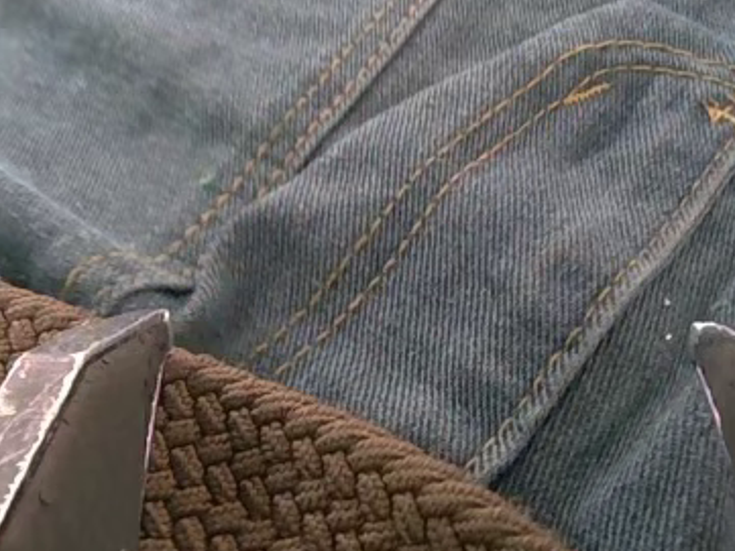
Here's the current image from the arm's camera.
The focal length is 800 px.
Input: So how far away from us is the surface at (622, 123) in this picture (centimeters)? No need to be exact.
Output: 15 centimeters or so.
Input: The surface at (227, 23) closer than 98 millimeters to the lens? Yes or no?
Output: No
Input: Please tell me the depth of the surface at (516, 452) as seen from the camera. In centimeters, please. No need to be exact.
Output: Estimated at 12 centimeters.
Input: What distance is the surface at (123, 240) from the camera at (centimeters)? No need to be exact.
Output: About 15 centimeters.
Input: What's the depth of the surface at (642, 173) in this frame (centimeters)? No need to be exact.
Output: 14 centimeters, roughly.
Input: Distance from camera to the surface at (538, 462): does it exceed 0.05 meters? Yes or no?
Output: Yes
